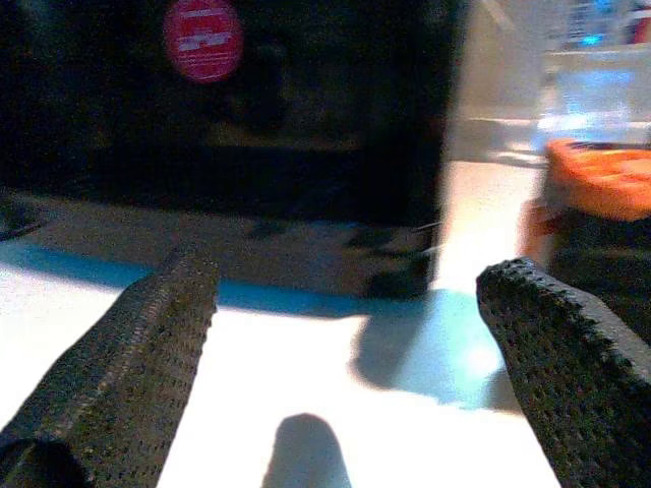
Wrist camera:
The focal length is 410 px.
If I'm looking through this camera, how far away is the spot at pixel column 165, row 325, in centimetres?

7.1 centimetres.

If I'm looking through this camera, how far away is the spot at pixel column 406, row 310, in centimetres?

20.5 centimetres.

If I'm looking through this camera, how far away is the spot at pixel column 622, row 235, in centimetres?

12.1 centimetres.

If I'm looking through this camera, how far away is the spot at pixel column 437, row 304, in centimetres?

20.9 centimetres.

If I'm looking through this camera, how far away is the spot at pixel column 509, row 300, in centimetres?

9.1 centimetres.

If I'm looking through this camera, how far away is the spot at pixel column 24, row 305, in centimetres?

22.1 centimetres.

